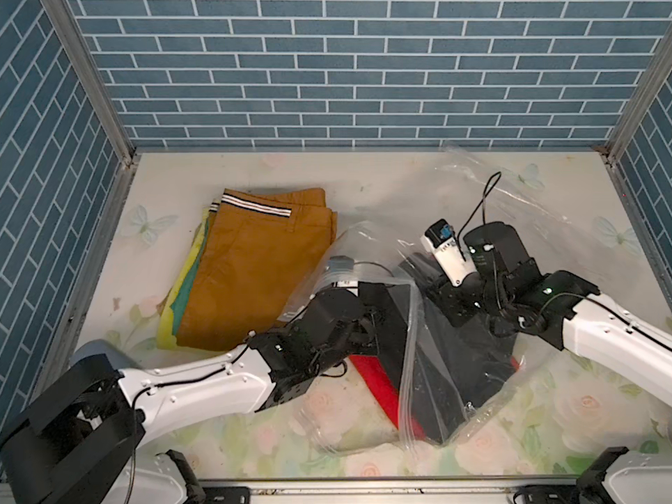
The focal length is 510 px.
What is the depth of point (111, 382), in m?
0.467
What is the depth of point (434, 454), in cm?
81.1
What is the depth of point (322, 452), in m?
0.802
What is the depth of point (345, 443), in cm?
82.2
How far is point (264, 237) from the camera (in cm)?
93.0
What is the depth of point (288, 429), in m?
0.832
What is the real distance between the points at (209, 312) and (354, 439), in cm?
31.3
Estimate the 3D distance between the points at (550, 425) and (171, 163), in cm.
95.3
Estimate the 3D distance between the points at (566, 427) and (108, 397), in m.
0.712
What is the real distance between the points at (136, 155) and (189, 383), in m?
0.875
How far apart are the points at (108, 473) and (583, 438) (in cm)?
72.4
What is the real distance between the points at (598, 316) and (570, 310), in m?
0.028
